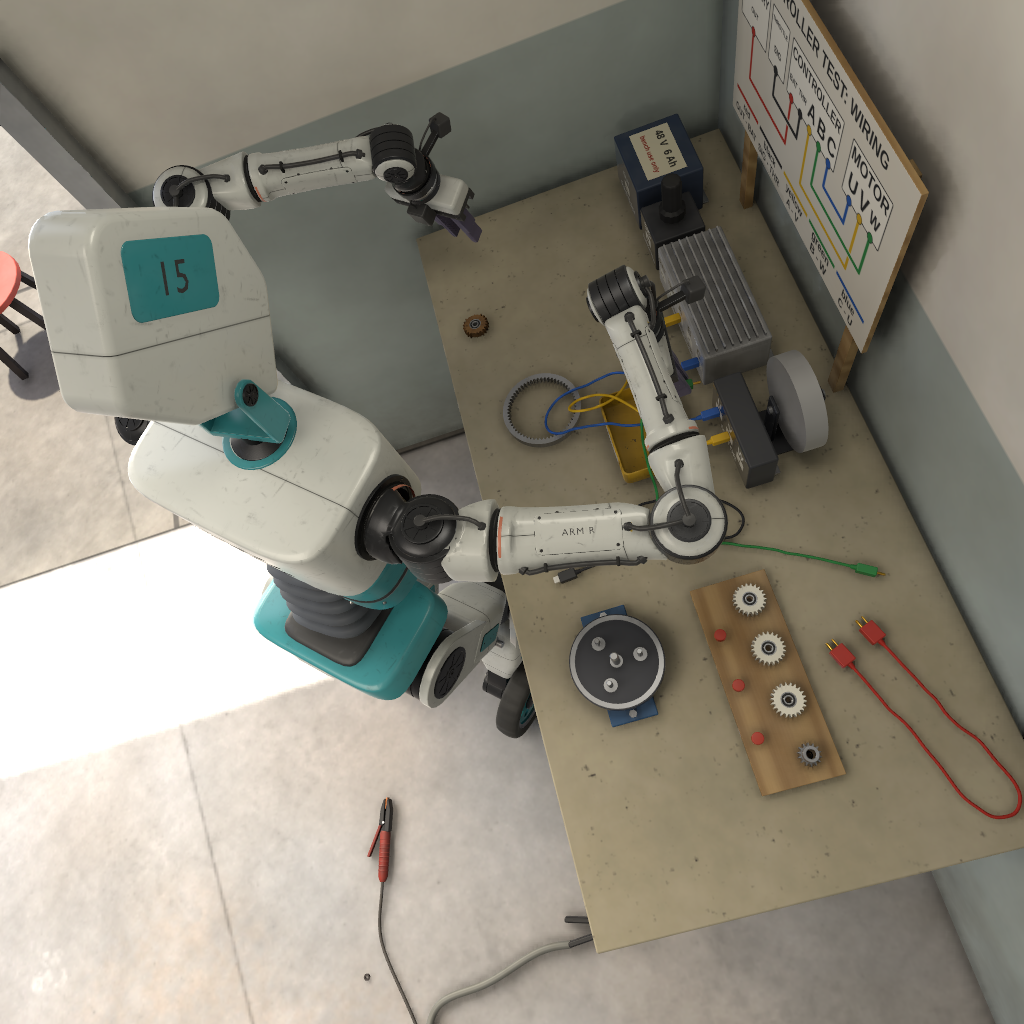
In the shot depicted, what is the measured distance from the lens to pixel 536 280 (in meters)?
1.424

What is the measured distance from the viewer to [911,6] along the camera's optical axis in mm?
755

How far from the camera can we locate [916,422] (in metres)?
1.034

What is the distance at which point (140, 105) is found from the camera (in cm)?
117.0

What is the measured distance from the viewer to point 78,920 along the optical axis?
2.009m

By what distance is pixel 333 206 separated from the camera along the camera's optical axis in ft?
4.687

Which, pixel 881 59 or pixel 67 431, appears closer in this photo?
pixel 881 59

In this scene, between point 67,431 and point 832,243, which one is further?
point 67,431

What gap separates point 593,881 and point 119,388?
2.812 feet

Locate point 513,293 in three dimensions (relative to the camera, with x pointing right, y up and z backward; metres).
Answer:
(0.003, 0.407, -1.425)

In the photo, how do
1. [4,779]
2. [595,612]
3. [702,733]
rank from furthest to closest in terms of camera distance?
[4,779] → [595,612] → [702,733]

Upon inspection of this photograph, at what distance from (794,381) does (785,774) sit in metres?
0.542

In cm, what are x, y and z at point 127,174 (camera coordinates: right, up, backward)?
(-63.8, 56.0, -126.8)

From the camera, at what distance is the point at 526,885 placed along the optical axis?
5.924 feet

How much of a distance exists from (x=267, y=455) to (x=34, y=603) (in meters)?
1.906

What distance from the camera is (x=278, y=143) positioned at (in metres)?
1.284

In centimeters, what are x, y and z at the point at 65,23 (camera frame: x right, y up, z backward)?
(-61.0, 66.7, -104.3)

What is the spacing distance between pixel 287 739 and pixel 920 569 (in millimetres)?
1618

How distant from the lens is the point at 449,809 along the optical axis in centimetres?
190.4

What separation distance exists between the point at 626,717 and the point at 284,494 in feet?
1.892

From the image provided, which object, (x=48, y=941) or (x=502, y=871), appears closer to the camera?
(x=502, y=871)

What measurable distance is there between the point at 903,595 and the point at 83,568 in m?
2.307

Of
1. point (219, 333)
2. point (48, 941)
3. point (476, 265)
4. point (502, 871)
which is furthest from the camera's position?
point (48, 941)
